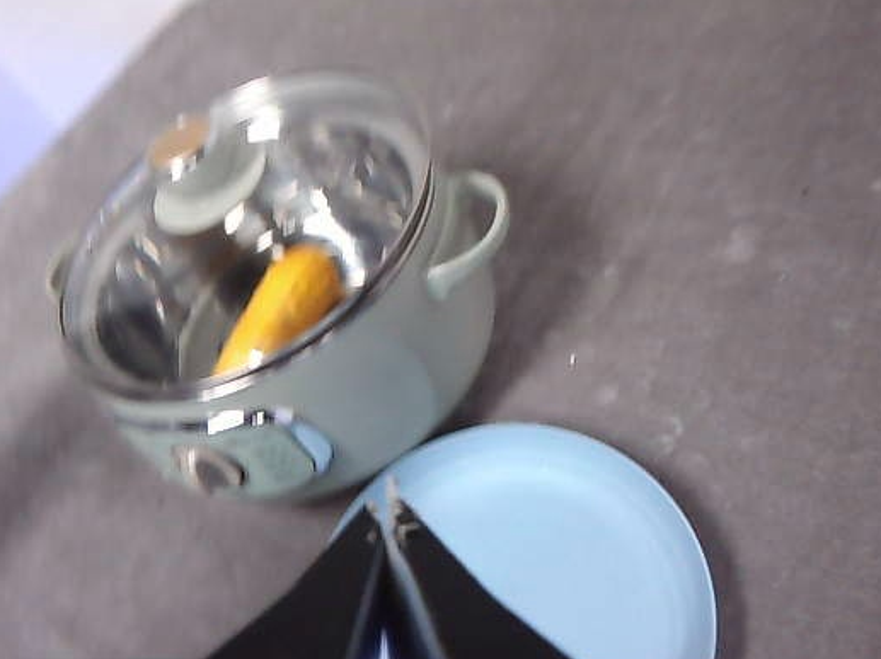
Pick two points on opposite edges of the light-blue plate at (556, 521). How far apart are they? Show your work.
Real size: about 17.6 cm
Opposite edges: (414, 450), (715, 626)
Apparent size = sqrt((715 - 414)^2 + (626 - 450)^2) = 349 px
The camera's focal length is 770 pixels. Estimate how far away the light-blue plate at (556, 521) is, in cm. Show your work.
Distance = focal length * real size / apparent size = 770 * 17.6 / 349 = 38.8 cm
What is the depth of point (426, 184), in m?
0.391
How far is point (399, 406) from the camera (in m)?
0.413
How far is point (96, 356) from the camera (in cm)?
44.0
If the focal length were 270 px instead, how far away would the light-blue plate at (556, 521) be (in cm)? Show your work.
Distance = focal length * real size / apparent size = 270 * 17.6 / 349 = 13.6 cm
